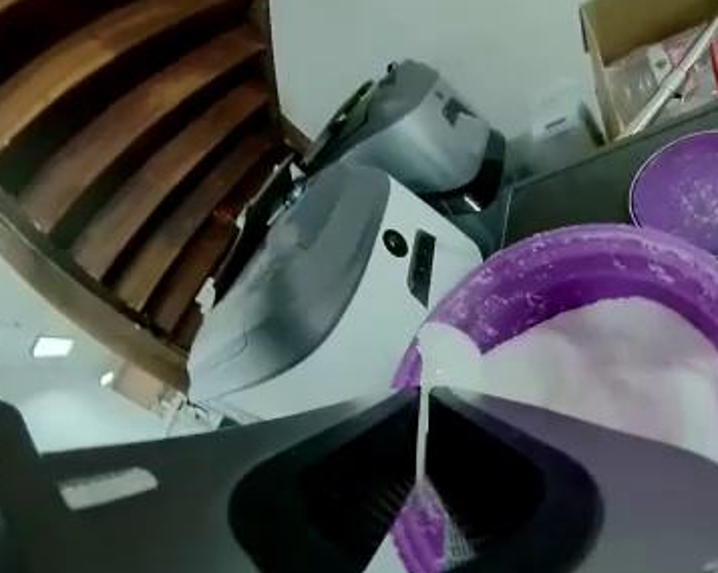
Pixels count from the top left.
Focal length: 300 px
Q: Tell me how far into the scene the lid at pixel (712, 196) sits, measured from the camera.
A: Its depth is about 14.5 cm.
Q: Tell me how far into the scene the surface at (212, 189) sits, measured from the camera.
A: Its depth is about 144.6 cm.
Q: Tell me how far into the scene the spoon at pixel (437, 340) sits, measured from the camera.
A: Its depth is about 12.3 cm.
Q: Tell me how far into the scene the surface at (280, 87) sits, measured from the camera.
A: Its depth is about 140.8 cm.
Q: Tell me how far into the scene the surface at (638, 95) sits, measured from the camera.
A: Its depth is about 41.1 cm.
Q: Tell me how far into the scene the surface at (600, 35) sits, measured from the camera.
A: Its depth is about 40.2 cm.
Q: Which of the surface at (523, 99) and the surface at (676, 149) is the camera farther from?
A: The surface at (523, 99) lies farther out.
